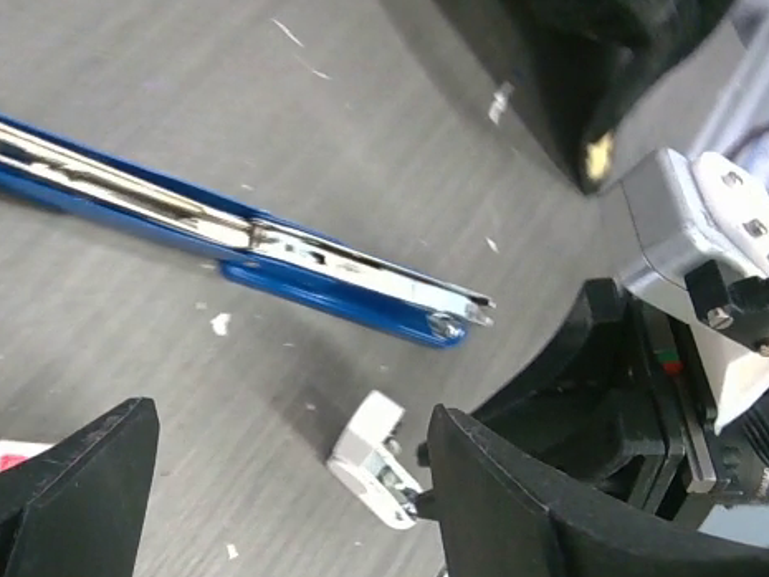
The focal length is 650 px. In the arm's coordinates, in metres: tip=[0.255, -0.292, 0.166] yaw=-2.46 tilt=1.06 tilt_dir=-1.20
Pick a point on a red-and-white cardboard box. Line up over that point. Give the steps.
Red-and-white cardboard box: pixel (4, 453)
Going straight down, the gripper lands at: (124, 406)
Offset right in the picture ~ -0.049 m
Offset up in the picture ~ -0.017 m
Picture right, in the arm's axes = (cos(yaw), sin(yaw)) = (cos(-2.46), sin(-2.46)) = (-0.777, -0.630)
Picture up, in the arm's axes = (-sin(yaw), cos(yaw)) = (0.630, -0.777)
Move = offset right * picture right + offset up * picture up = -0.049 * (-0.777, -0.630) + (-0.017) * (0.630, -0.777) = (0.027, 0.044) m
Goal = tip + move = (0.255, -0.292) + (0.027, 0.044) = (0.282, -0.248) m
Distance to move = sqrt(0.027**2 + 0.044**2) = 0.052 m
Lined up to begin with (within 0.02 m)? 0.052 >= 0.02, so no
